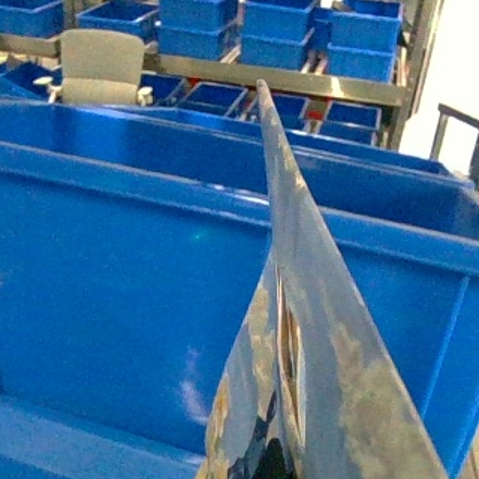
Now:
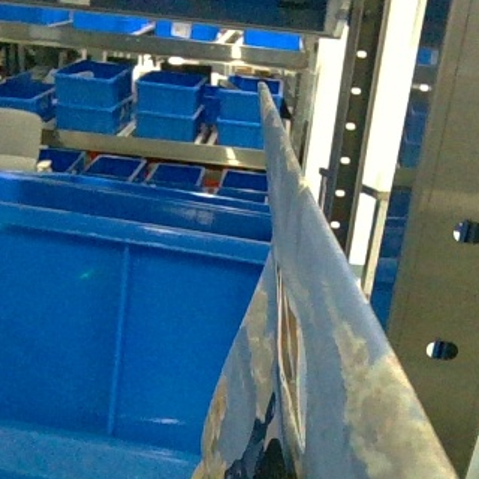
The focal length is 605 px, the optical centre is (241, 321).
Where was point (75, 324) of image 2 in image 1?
[194, 322]
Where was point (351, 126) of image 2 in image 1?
out of view
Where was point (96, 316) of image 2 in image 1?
[221, 315]
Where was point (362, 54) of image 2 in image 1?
out of view
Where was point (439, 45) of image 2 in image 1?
out of view
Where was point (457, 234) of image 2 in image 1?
out of view
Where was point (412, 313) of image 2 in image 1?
out of view
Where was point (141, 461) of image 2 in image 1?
out of view
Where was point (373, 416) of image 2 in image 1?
on the gripper
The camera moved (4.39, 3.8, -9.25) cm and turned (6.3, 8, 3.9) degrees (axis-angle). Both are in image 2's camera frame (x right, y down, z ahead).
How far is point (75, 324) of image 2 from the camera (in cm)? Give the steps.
Same point in image 1: (194, 322)
Lens distortion: small
Corrected for the turn = (194, 322) rotated by (-6.3, -8, -3.9) degrees = (109, 396)
Shift in y = 396 - 324 = 72 px
Pixels from centre = 396 - 321 = 75 px
Depth = (focal length · move down - pixels from centre · move ahead) / shift = (605 · 3.8 - 75 · (-9.25)) / 72 = (2299 - (-693.75)) / 72 = 2992.75 / 72 = 41.6 cm
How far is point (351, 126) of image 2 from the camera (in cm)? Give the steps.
Same point in image 1: out of view, so can't triangulate
Estimated depth ≈ 84.3 cm
